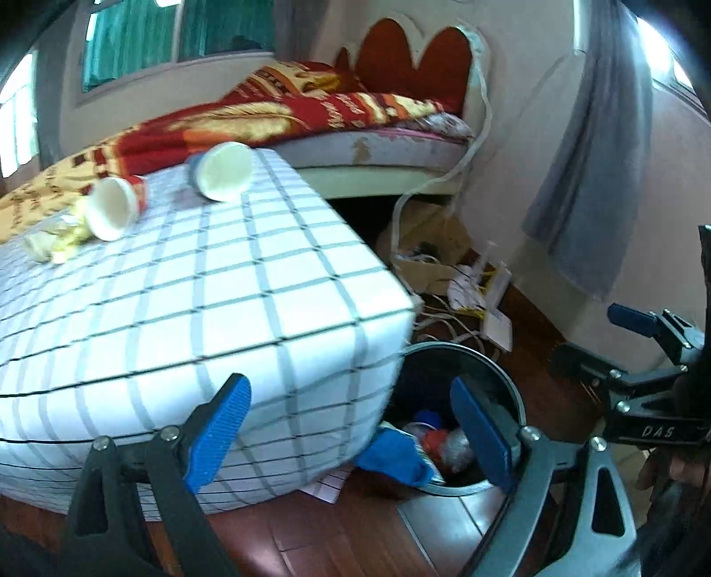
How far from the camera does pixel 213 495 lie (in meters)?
0.235

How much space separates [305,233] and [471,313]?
68.7 cm

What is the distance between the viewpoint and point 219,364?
129 millimetres

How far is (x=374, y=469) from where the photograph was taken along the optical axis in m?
0.258

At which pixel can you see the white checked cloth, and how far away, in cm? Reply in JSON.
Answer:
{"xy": [187, 284], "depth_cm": 16.8}

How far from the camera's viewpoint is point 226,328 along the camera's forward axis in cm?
14.3

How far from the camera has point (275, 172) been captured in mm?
358

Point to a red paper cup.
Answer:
(113,207)

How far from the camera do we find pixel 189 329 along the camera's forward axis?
0.139 meters

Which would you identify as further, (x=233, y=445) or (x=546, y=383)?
(x=546, y=383)

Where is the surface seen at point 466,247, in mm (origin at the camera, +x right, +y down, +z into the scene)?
(366, -172, 773)

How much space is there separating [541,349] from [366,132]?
850mm

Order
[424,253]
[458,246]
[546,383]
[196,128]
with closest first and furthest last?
[196,128]
[546,383]
[458,246]
[424,253]

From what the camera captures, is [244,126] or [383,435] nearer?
[383,435]

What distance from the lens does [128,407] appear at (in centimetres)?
10.7

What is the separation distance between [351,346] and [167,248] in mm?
187

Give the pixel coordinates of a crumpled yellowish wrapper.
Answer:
(53,240)

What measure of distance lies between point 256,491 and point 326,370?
231 mm

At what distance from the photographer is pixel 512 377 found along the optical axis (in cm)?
64.3

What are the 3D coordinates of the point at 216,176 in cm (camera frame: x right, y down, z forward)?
(-14.5, -13.9, 25.1)
